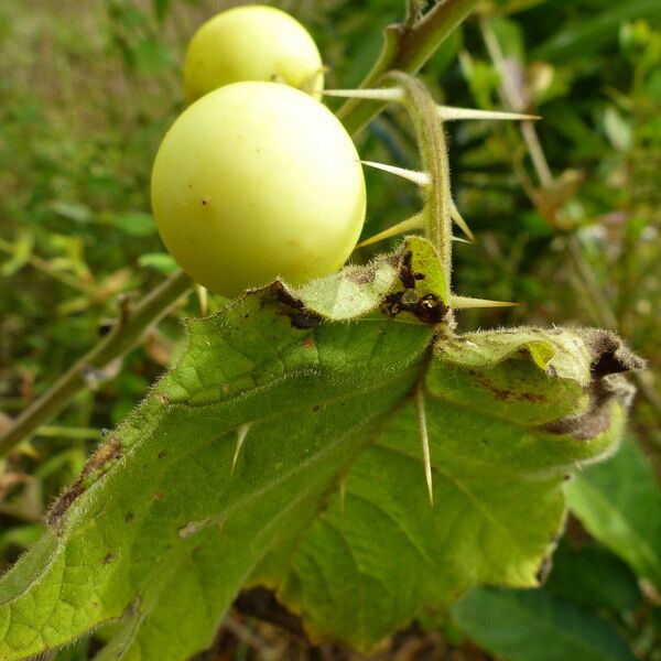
<question>Depth of the green stalk at (432,166) from the viewer?
[A] 45mm [B] 80mm [C] 145mm</question>
<answer>C</answer>
<question>Depth of the round unripe fruit at (257,188) from the viewer?
[A] 141mm [B] 258mm</question>
<answer>A</answer>
<question>Depth of the thorn at (424,442) from the viewer?
[A] 25mm [B] 146mm [C] 45mm [D] 81mm</question>
<answer>B</answer>
<question>Depth of the smaller yellow fruit at (251,52) from the viewer?
[A] 171mm [B] 81mm</question>
<answer>A</answer>
